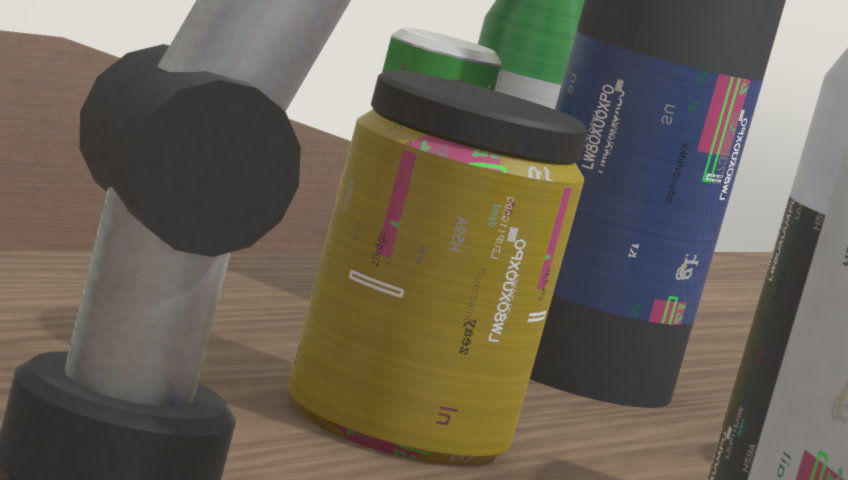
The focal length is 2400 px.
The camera's distance to the jar near column 438, row 269 comes out to 34.4 inches.
The jar near column 438, row 269 and pixel column 425, row 69 are 9.4 inches apart.
Comparing pixel column 153, row 461 and pixel column 549, row 79, the more distant object is pixel column 549, row 79.
Pixel column 515, row 24 appears at a camera distance of 49.3 inches.
Between pixel column 425, row 69 and pixel column 480, row 415, the more distant from the lens is pixel column 425, row 69.
From the viewpoint of this photo, pixel column 82, row 426 is 28.4 inches away.
From where the picture was taken, pixel column 522, row 124 is about 34.3 inches away.
